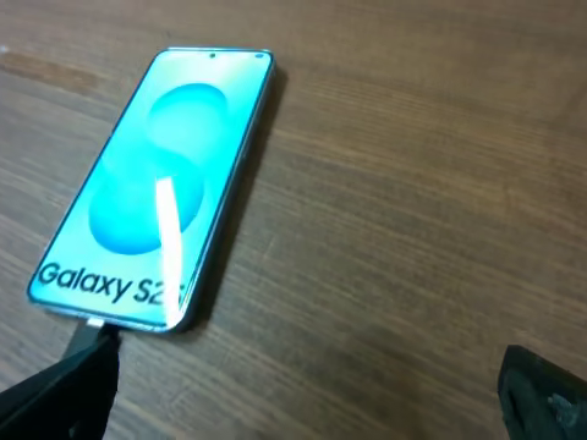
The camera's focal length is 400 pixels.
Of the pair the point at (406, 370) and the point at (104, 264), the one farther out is the point at (104, 264).
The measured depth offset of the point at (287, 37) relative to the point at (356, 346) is 9 centimetres.
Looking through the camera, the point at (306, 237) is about 16 centimetres away.
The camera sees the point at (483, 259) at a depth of 14 centimetres.
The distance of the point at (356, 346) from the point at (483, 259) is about 6 centimetres.
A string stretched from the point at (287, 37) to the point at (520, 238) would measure 16 centimetres.
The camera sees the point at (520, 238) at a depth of 15 centimetres.
